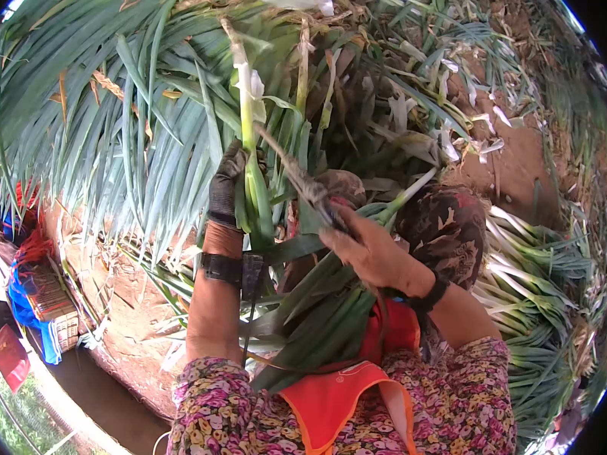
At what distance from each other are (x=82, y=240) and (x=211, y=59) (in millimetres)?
571

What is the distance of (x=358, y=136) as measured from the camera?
65.5 centimetres

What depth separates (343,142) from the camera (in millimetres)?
675

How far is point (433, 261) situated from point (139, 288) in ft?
3.201

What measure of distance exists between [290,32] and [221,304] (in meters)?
0.586

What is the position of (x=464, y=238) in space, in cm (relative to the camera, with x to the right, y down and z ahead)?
(25.7, 1.7, 30.7)

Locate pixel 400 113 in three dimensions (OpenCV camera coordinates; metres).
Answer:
(0.301, -0.346, 0.606)

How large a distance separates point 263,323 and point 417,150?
62.1 centimetres

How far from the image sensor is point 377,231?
10.24 inches

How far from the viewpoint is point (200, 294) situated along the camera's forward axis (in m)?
0.295

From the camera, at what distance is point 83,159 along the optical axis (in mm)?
340

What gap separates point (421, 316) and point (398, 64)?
0.888m

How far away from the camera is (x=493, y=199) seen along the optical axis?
68.3 cm

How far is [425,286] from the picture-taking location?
24.3cm

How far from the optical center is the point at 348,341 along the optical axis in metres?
0.327

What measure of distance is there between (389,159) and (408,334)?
0.495 metres

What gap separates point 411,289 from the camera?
0.248 m

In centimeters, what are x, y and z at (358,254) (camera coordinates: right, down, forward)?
(6.0, 2.9, 24.7)
